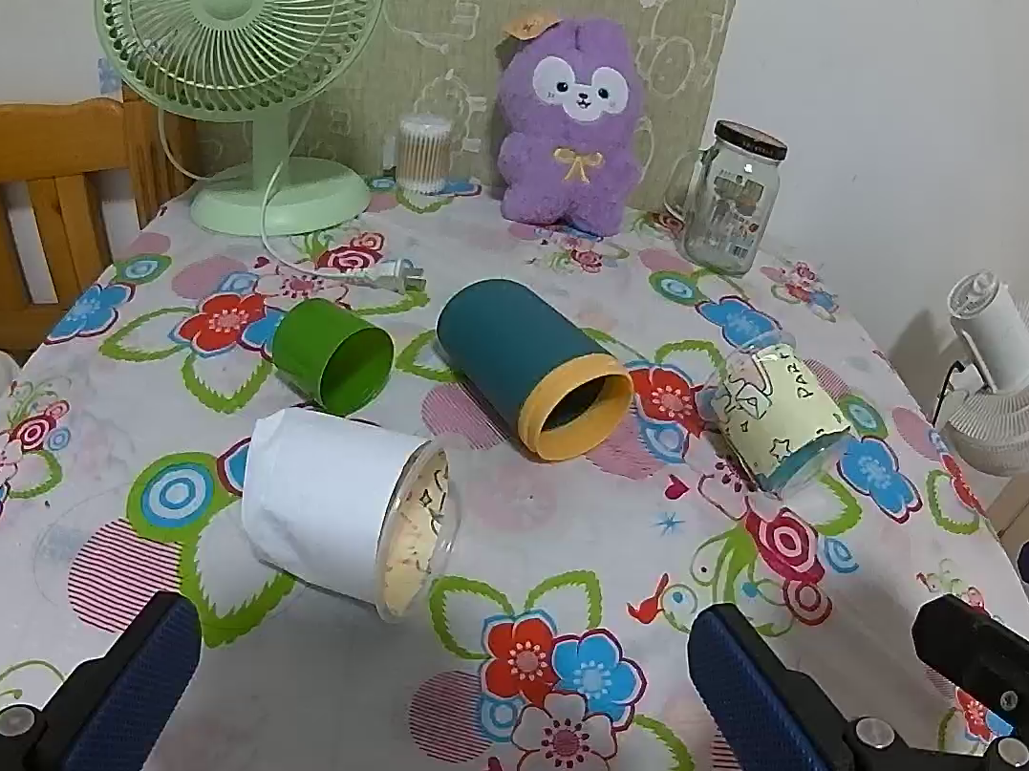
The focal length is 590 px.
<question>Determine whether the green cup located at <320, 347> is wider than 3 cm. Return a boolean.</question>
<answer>True</answer>
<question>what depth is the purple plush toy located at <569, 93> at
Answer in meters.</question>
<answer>0.469 m</answer>
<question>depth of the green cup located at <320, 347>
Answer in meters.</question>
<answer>0.293 m</answer>
